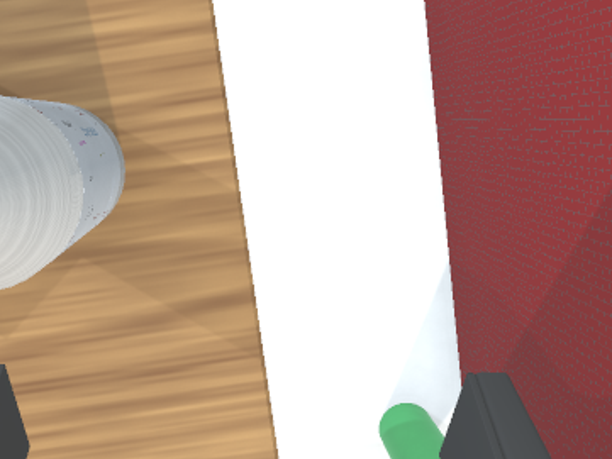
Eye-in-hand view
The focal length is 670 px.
Input: What's the range from the camera to the point at (31, 92) (centimeters)? Tell me briefly.
Output: About 29.2 cm.
Input: Is the point at (326, 73) at a shallower depth than the point at (24, 334)?
Output: no
Input: Looking at this photo, would you say the point at (531, 271) is nearer to the camera than the point at (394, 9)?
Output: yes
Input: Check whether the distance from the camera to the point at (412, 346) is below 59 cm.
Output: no
Input: Please tell me the depth of the point at (356, 102) as seen from the camera. I need it in centimeters. Tell me briefly.
Output: Roughly 104.8 cm.
